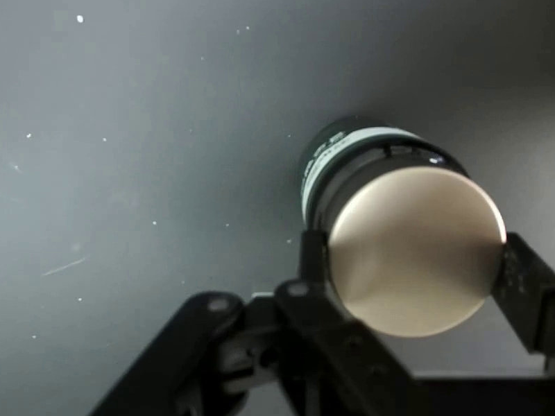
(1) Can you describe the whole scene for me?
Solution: Seen from above, a dark cylindrical container with a pale, flat, round top stands on a grey surface. Black gripper fingers reach in from the bottom of the view on either side of it. The surface is dotted with small white specks and has a light scratch on the left.
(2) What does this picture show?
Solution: A black robotic gripper is closing around a dark bottle-like container with a pale round top on a grey surface.
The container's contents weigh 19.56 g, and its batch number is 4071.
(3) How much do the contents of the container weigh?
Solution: 19.56 g
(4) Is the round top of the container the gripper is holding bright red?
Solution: No, it's a pale cream or beige.
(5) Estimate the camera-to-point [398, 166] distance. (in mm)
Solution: 151 millimeters
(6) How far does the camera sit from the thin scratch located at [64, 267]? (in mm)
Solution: 275 millimeters
